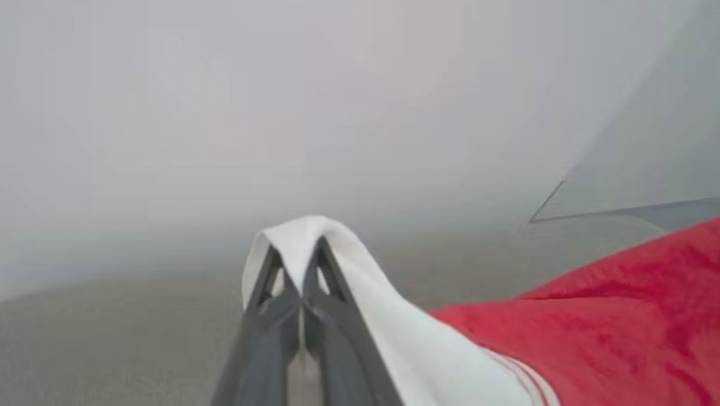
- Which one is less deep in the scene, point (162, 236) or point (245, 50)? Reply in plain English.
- Looking at point (162, 236) and point (245, 50), what sits nearer the lens is point (245, 50).
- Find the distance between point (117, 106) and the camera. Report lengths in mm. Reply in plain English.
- The camera is separated from point (117, 106) by 436 millimetres.
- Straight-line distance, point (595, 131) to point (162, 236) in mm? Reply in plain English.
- The Euclidean distance from point (595, 131) to point (162, 236) measures 672 millimetres.
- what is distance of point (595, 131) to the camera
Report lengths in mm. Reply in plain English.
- Point (595, 131) is at a depth of 646 millimetres.
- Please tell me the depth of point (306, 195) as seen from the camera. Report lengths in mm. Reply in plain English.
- The camera is separated from point (306, 195) by 620 millimetres.
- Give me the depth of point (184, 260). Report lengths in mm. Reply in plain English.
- Relative to the camera, point (184, 260) sits at a depth of 606 millimetres.
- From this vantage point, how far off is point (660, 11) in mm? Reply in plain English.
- As far as I can tell, point (660, 11) is 508 millimetres from the camera.
